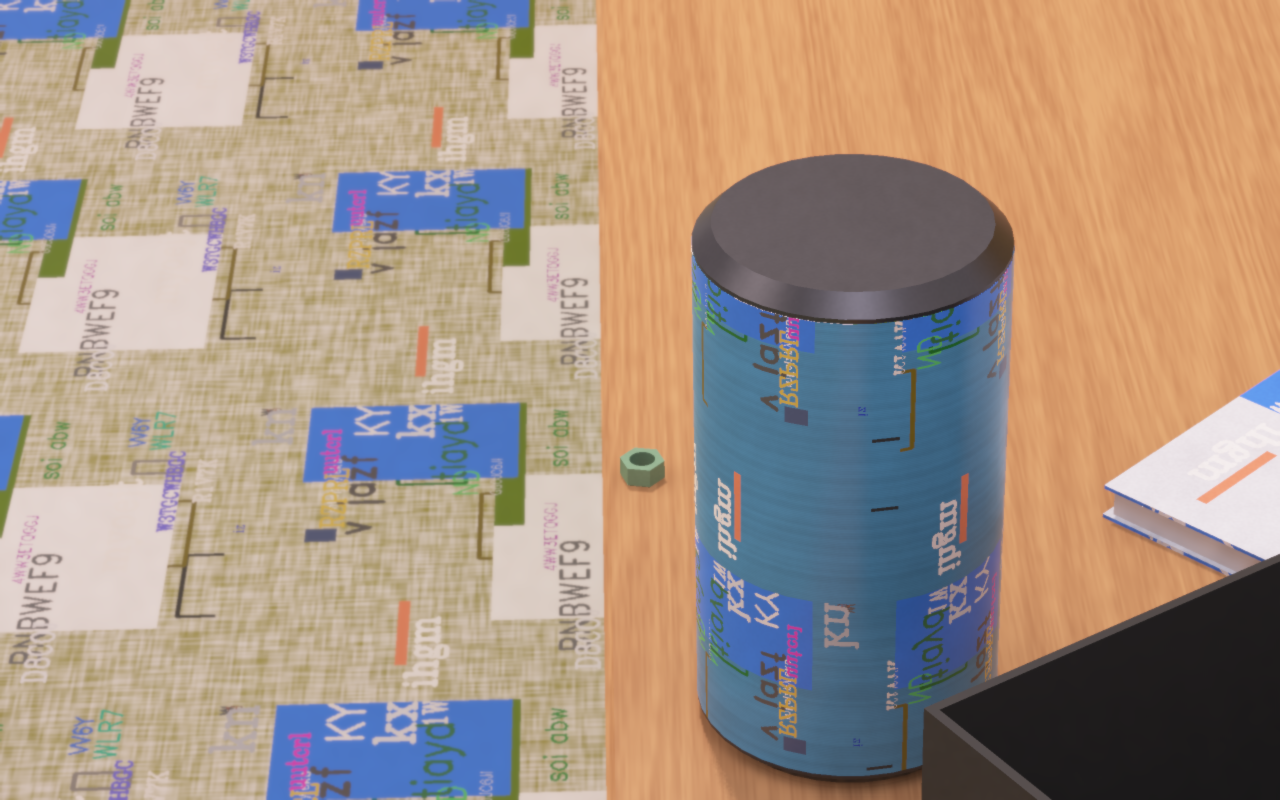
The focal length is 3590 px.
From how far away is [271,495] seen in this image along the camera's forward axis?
237.1 cm

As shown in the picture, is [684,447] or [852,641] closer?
[852,641]

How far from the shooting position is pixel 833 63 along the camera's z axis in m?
1.065

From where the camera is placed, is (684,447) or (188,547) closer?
(684,447)

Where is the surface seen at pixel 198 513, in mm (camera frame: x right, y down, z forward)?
(-289, 74, 2354)

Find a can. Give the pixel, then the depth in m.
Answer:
[847, 457], 0.724 m

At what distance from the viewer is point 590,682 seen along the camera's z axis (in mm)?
2188

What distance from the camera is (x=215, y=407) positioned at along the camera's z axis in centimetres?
246.5

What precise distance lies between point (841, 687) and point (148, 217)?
1.995 meters

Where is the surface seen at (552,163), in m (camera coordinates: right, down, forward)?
(-0.067, -0.181, 2.757)

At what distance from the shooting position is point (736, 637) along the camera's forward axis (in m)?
0.761

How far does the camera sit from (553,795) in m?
2.094

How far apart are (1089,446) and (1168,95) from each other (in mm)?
193

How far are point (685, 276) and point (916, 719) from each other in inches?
8.91

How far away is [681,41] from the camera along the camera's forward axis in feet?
3.541

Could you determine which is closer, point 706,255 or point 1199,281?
point 706,255

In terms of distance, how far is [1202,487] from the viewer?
85.1 centimetres

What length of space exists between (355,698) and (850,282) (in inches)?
58.92
